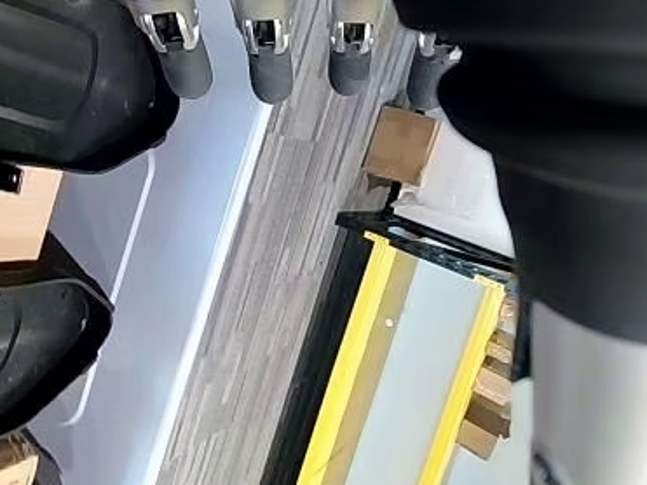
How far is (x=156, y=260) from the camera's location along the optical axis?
498 millimetres

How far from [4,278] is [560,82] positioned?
41.9cm

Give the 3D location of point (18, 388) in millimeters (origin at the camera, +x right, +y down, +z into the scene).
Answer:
(-251, 119, 448)

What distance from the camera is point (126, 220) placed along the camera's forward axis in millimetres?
506

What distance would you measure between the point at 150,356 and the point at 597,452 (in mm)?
477

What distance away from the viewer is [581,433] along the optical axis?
0.06 metres

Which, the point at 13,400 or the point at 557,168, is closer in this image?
the point at 557,168

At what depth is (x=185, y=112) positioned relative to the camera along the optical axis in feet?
1.61

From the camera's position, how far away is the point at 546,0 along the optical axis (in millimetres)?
49

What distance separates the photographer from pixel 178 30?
0.14 meters

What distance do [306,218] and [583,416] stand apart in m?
1.28

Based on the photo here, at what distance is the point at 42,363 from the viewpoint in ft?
1.53

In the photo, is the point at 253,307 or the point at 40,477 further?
the point at 253,307

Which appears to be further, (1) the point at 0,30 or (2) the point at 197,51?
(1) the point at 0,30

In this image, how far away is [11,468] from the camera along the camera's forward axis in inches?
16.30

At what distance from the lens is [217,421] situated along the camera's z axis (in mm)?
1291

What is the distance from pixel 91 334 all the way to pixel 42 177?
15.9cm

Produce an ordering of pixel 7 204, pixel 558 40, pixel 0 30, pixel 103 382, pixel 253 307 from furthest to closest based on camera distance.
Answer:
pixel 253 307 > pixel 103 382 > pixel 7 204 > pixel 0 30 > pixel 558 40

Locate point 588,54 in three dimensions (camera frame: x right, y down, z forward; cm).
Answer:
(2.4, -1.7, 4.9)

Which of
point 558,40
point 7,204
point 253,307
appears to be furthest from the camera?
point 253,307

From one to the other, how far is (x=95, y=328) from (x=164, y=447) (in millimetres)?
124

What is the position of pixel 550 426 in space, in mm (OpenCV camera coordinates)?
(27, 22, 68)

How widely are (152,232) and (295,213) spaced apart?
0.79 m
